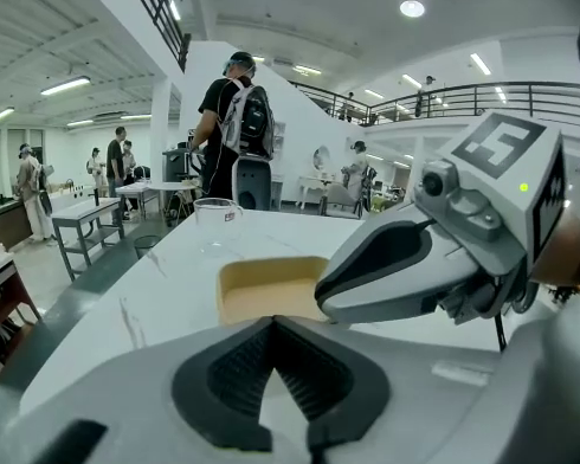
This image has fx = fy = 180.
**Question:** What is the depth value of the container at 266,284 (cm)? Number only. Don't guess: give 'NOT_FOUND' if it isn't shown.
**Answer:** 25

